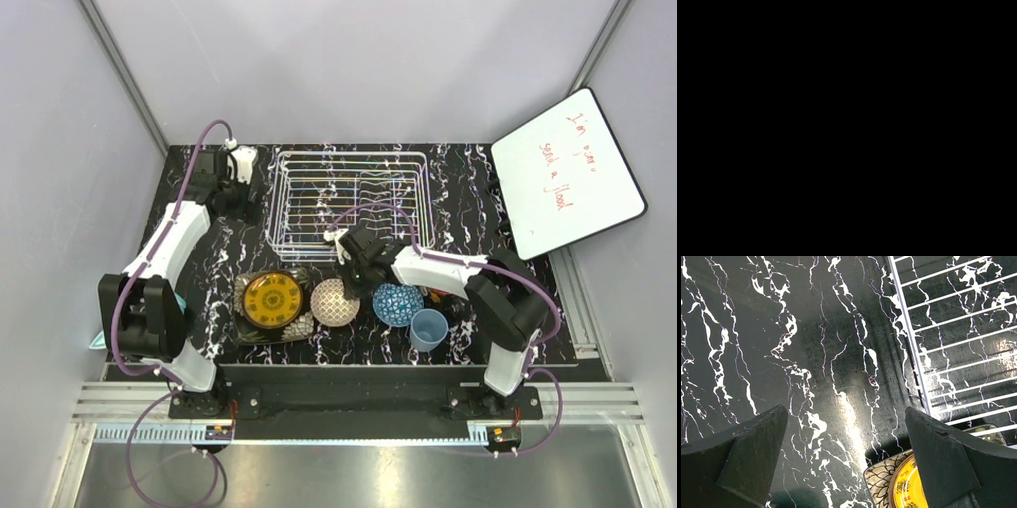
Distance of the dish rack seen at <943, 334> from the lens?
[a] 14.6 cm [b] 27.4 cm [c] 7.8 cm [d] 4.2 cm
[b] 27.4 cm
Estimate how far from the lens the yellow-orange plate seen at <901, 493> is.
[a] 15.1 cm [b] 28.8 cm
[b] 28.8 cm
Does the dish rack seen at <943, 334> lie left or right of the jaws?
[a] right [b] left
[a] right
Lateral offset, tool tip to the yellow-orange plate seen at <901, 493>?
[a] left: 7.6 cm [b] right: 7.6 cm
[b] right: 7.6 cm
